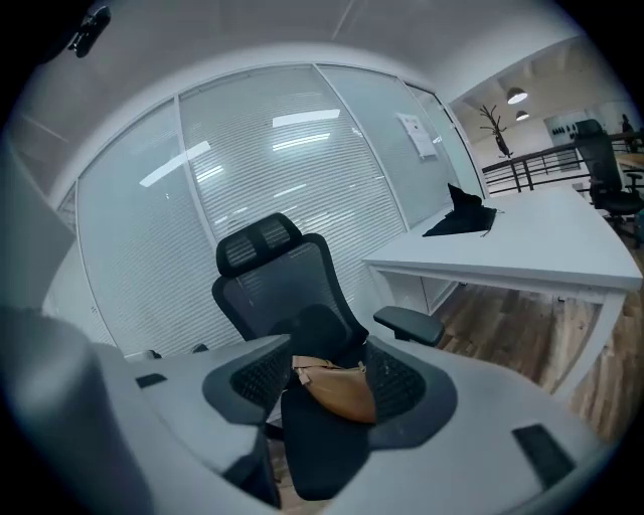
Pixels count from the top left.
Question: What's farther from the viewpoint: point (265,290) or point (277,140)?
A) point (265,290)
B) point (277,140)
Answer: B

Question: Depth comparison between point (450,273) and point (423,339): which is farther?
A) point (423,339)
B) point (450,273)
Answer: B

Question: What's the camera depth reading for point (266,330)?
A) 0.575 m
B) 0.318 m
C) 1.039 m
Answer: A

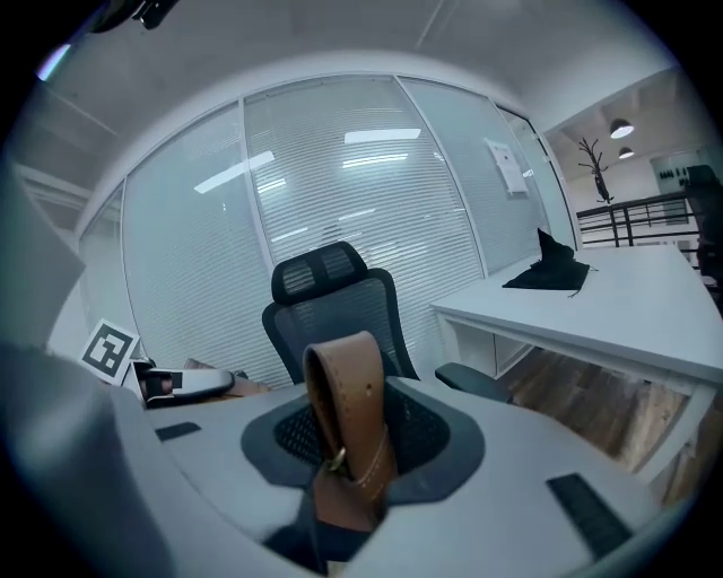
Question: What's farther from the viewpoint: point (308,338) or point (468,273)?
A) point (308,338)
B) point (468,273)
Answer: B

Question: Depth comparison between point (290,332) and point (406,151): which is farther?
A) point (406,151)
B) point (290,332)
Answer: A

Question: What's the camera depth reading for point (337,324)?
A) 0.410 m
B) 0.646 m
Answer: B

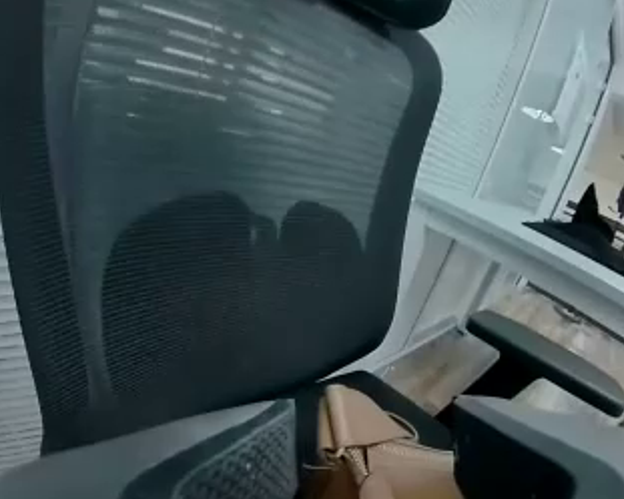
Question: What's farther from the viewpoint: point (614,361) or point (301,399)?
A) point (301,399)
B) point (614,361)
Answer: B

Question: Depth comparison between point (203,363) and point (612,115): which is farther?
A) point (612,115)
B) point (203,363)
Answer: A

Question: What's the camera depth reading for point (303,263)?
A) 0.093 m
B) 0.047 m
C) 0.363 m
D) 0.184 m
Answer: C

